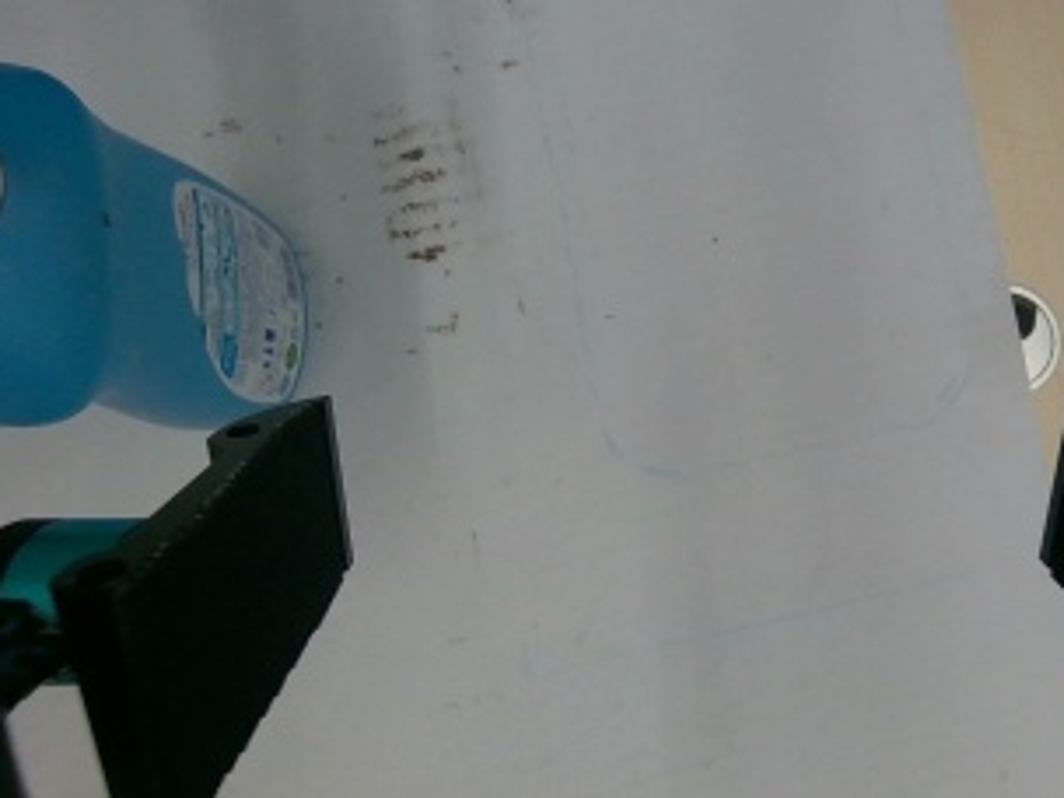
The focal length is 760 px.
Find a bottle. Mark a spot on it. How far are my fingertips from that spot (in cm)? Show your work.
Where the fingertips would meet: pixel (671, 421), depth: about 11.2 cm
Bottle: pixel (85, 281), depth: about 17.3 cm
Ahead = object depth - fingertip depth = 17.3 - 11.2 = 6.1 cm
Right of the fingertips: about -12.9 cm
Down from the fingertips: about -2.8 cm
Total distance = sqrt(ahead^2 + right^2 + down^2) = sqrt(6.1^2 + (-12.9)^2 + (-2.8)^2) = 14.5 cm
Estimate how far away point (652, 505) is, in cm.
33.8
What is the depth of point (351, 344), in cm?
33.2
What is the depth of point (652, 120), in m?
0.351
